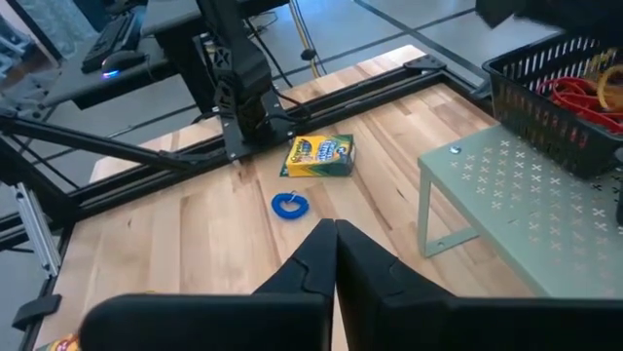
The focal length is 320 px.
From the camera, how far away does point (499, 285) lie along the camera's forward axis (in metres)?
0.326

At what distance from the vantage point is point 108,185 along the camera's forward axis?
1.917 ft

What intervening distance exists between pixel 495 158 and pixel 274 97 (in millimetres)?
480

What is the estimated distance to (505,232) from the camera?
0.674ft

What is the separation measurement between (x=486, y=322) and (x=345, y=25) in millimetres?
3391

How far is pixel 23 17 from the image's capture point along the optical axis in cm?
350.9

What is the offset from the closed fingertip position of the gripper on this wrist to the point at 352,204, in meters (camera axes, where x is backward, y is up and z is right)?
(-0.337, -0.019, 0.052)

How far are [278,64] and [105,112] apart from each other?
1655mm

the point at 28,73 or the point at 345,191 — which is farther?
the point at 28,73

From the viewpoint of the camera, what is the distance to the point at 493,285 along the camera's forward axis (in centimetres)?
32.8

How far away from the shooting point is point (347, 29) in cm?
297.4

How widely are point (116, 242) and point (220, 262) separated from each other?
7.99 inches

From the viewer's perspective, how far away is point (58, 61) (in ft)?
12.508

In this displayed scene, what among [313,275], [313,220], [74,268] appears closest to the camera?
[313,275]

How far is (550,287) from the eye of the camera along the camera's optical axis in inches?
6.98

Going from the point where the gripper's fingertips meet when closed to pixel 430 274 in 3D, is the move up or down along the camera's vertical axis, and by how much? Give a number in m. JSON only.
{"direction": "down", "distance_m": 0.090}

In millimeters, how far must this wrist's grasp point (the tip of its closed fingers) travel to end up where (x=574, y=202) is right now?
194

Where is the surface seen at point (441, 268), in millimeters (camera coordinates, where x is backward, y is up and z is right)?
(-353, -102, 149)

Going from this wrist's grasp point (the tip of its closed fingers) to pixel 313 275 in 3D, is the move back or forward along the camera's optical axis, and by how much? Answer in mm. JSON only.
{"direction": "back", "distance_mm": 43}

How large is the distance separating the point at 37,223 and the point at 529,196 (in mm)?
644

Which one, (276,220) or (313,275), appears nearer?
(313,275)

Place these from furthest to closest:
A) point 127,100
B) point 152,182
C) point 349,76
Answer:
point 127,100 > point 349,76 > point 152,182

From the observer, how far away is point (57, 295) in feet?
1.455

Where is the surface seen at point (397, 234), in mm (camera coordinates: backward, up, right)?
(-396, -71, 112)

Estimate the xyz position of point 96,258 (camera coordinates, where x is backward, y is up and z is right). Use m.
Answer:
(-0.485, -0.126, -0.330)

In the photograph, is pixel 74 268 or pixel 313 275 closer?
pixel 313 275

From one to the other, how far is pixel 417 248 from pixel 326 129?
0.943 feet
